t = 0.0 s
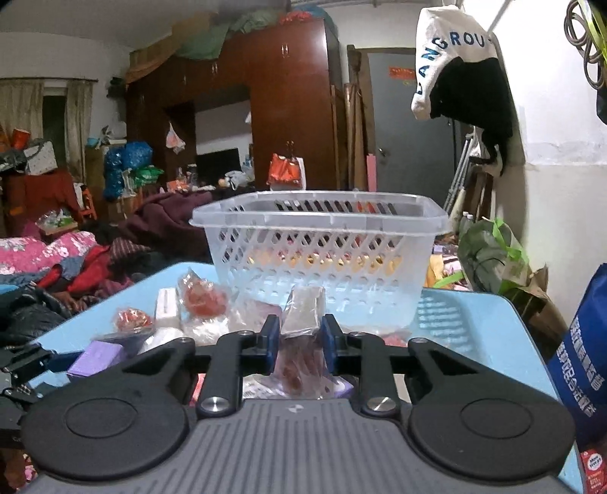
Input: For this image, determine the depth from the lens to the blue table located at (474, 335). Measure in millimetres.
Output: 260 mm
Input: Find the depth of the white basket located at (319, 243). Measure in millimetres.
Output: 270 mm
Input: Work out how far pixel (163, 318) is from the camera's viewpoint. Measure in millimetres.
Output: 231 mm
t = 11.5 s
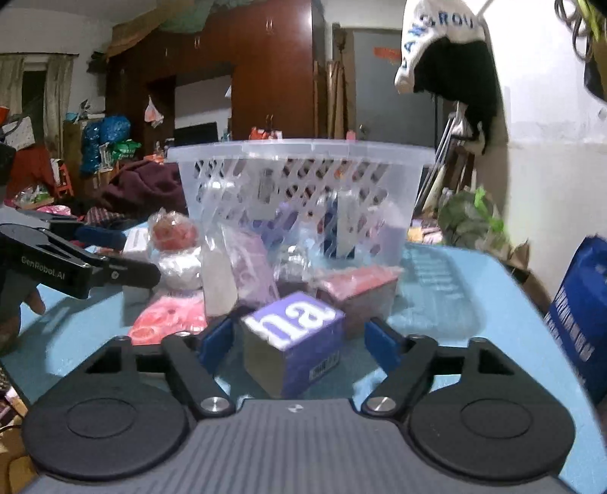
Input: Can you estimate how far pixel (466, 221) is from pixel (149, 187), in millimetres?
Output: 1111 mm
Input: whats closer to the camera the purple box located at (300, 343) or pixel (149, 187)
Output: the purple box located at (300, 343)
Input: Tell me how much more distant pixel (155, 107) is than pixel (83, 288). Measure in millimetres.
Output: 2490 mm
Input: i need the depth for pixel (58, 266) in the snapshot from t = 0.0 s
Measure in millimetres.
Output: 829 mm
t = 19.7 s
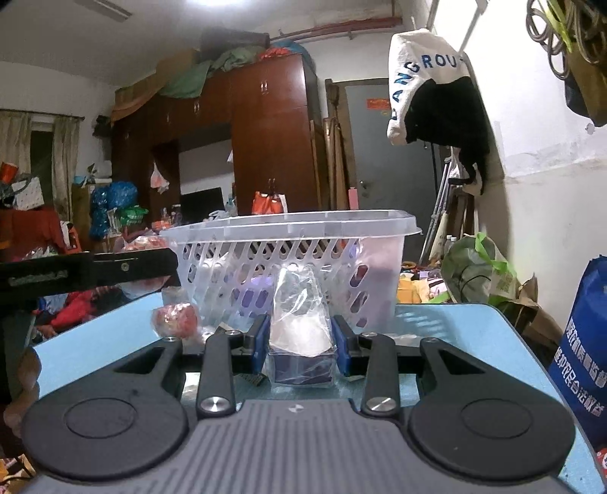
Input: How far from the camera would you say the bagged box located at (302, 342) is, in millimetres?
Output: 115 mm
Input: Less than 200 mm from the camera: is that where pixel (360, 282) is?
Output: no
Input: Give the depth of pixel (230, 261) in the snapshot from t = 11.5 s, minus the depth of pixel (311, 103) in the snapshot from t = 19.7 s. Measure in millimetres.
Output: -2209 mm
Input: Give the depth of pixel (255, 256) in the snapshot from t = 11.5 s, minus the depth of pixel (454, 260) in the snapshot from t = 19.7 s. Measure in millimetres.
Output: -611 mm
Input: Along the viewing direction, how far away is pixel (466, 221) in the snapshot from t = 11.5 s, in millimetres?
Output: 829 mm
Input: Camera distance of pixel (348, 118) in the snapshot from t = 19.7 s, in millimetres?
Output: 2519 mm
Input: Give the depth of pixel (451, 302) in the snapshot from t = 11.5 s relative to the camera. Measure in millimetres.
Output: 230 mm
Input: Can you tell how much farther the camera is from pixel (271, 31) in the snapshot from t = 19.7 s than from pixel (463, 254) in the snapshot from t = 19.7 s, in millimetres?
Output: 1745 mm
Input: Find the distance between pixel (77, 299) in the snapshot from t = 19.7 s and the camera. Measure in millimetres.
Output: 868 mm
